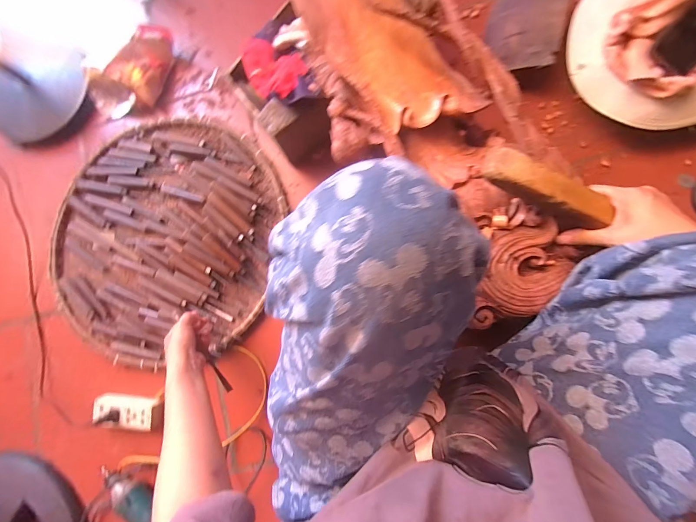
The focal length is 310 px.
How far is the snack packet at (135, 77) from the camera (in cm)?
69.5
